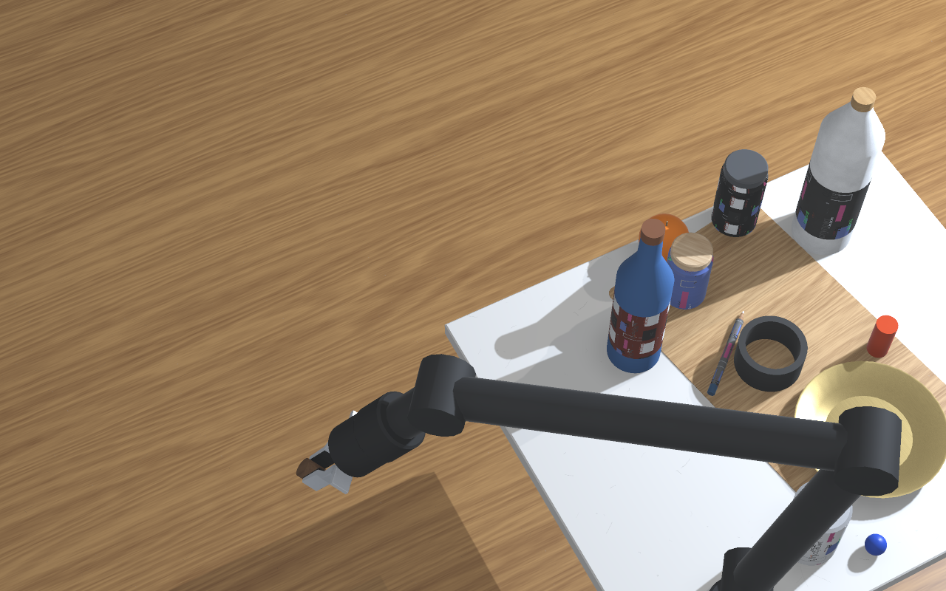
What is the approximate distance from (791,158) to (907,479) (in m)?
1.35

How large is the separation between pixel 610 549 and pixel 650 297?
336 mm

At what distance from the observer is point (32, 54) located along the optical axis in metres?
3.51

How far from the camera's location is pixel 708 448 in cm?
164.2

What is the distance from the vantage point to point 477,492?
293.6 cm

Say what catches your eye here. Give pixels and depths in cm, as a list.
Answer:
- bottle (641, 303): 206.4 cm

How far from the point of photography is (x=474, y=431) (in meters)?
3.00

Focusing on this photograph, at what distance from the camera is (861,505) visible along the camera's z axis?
2110 mm

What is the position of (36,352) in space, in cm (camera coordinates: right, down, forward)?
(-85.3, 11.2, 309.8)

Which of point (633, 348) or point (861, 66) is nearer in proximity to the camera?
point (633, 348)

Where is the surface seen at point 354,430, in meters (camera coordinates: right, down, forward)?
(-0.135, 0.154, 1.809)

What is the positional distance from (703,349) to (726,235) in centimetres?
19.7

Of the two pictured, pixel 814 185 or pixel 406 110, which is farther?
pixel 406 110

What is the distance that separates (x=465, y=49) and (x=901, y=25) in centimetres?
97.6

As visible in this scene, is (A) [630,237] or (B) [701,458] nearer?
(B) [701,458]

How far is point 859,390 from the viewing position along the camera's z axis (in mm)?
2194

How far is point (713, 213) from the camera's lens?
233.2 centimetres

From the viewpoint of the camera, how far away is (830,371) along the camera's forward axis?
2.19m
